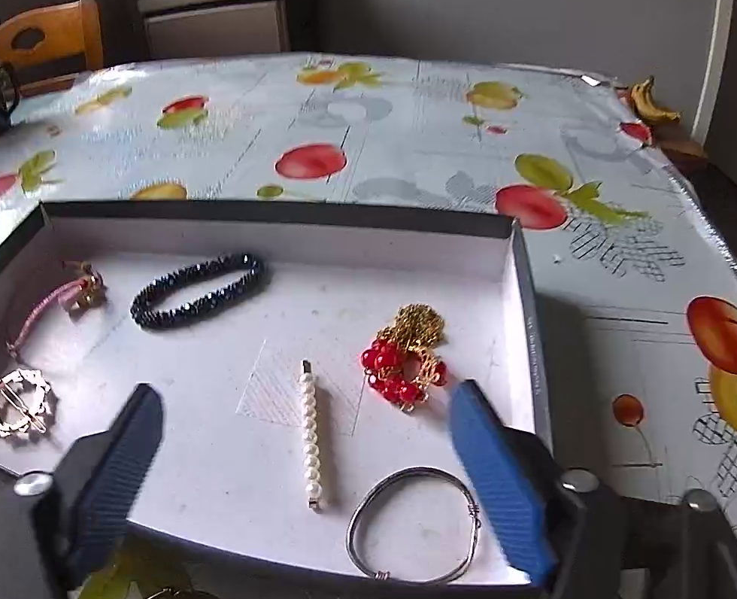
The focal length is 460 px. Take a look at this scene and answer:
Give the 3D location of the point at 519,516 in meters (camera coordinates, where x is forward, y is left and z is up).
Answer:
(0.077, -0.029, -0.040)

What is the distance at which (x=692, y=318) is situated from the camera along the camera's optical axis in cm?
21.9

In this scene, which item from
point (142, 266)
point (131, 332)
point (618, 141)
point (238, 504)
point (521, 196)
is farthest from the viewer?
point (618, 141)

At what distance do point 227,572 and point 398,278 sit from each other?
0.162 m

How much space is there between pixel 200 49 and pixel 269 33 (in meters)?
0.187

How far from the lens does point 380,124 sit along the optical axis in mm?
387

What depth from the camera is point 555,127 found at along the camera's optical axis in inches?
15.28

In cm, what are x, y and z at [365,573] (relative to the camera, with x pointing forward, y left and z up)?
(13.8, -0.2, -9.3)

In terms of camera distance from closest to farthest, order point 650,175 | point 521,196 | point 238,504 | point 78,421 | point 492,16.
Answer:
1. point 238,504
2. point 78,421
3. point 521,196
4. point 650,175
5. point 492,16

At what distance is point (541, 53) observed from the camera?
3.816 ft

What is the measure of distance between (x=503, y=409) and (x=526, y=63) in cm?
131.4

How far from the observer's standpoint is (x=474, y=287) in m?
0.236

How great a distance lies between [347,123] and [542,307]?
25.0 cm

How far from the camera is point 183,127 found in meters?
0.403

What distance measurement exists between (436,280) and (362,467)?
0.109m

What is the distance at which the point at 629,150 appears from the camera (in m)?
0.364

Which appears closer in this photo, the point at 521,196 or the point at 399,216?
the point at 399,216

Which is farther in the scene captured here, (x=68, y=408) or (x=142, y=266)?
(x=142, y=266)

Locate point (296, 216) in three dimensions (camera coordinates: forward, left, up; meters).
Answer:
(0.232, 0.036, 0.042)

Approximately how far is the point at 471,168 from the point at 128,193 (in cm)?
26.5

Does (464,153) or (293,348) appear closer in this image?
(293,348)

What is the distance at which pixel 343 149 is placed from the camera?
0.353 metres

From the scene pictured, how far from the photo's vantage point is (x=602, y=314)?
225mm
